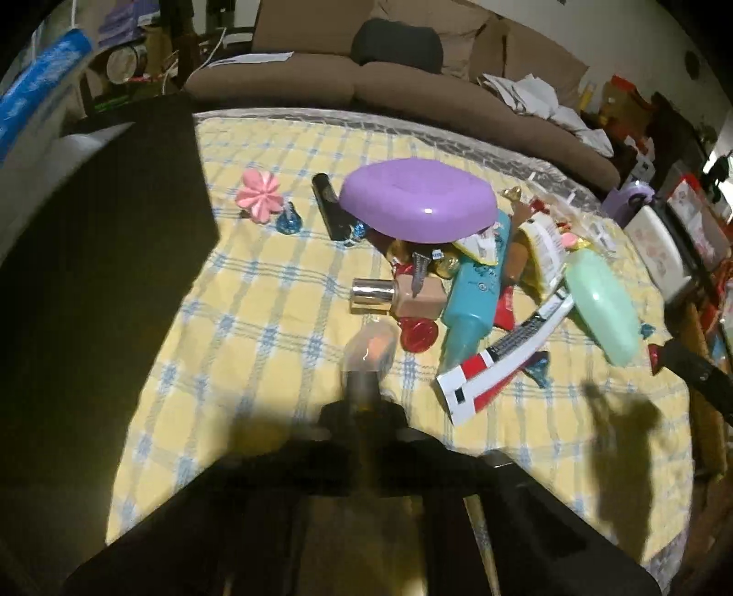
Is the distance from the camera to the purple case near (417, 206) smaller than the distance from the camera to the red-and-white box near (504, 353)? Reply YES or NO. NO
What's the distance between the teal bottle near (476, 293) and the red-and-white box near (504, 353)? I need it in meters. about 0.044 m
What's the distance to the teal bottle near (476, 293) from the camera position? I need it in meters. about 0.177 m
Find the real distance, not the image one, between the purple case near (417, 206) and the brown sofa near (366, 87). I need it in meters. about 0.800 m
Is the brown sofa near (366, 87) less than 0.35 m from the camera? Reply YES or NO. NO
